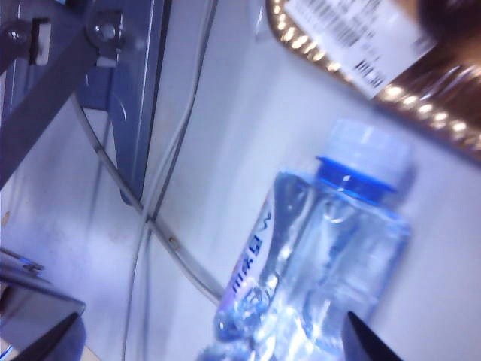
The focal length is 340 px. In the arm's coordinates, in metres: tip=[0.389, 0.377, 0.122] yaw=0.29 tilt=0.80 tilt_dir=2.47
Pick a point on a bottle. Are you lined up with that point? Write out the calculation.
Bottle: pixel (326, 242)
Going straight down, the gripper lands at: (295, 276)
Error right in the image ≈ 0.013 m
Error up in the image ≈ 0.016 m
Image right, in the arm's axes = (cos(yaw), sin(yaw)) = (cos(0.29), sin(0.29)) = (0.958, 0.286)
Image up, in the arm's axes = (-sin(yaw), cos(yaw)) = (-0.286, 0.958)
Move = error right × image right + error up × image up = 0.013 × (0.958, 0.286) + 0.016 × (-0.286, 0.958) = (0.008, 0.019) m
Goal = tip + move = (0.389, 0.377) + (0.008, 0.019) = (0.397, 0.396) m
Length of the move = √(0.008² + 0.019²) = 0.021 m
Lined up (within 0.02 m)? 0.021 ≥ 0.02, so no
